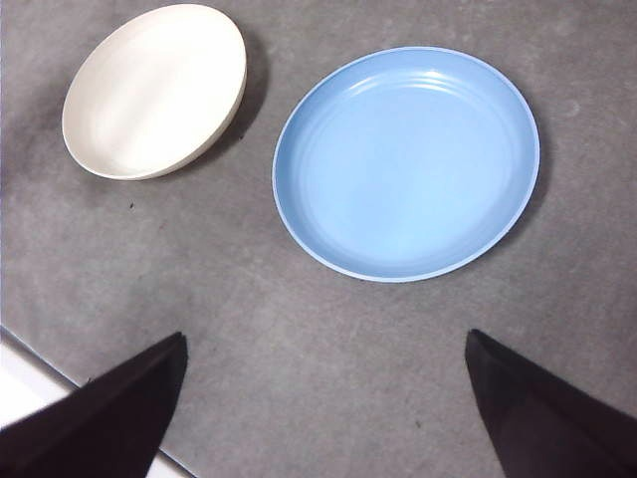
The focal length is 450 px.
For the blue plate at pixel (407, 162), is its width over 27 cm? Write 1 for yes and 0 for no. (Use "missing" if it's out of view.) 0
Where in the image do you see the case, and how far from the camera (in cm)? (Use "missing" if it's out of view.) missing
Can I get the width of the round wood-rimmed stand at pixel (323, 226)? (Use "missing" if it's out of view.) missing
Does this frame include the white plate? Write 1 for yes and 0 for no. 1
